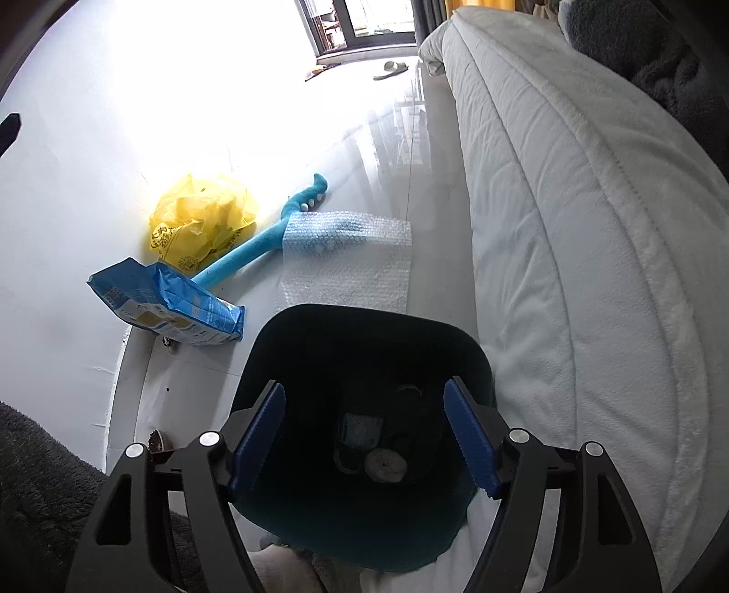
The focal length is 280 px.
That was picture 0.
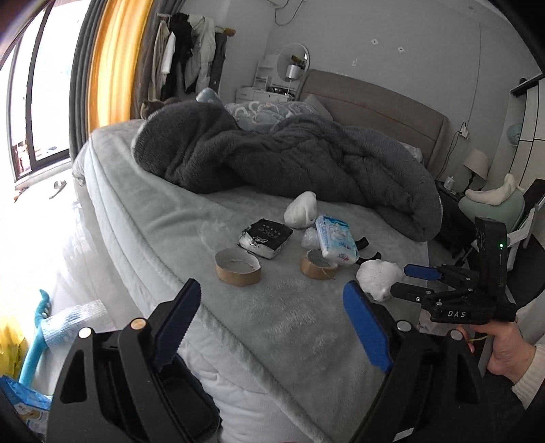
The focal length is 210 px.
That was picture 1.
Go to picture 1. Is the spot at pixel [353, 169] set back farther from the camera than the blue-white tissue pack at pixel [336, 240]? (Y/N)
Y

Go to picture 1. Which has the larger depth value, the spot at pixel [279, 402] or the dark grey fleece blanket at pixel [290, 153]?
dark grey fleece blanket at pixel [290, 153]

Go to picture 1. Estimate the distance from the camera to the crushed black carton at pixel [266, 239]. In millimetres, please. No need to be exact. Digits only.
289

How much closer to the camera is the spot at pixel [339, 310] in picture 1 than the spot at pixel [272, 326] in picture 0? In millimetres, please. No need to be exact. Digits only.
37

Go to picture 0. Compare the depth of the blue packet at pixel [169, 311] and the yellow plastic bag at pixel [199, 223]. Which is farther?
yellow plastic bag

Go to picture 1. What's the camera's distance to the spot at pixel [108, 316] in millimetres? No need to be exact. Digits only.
502

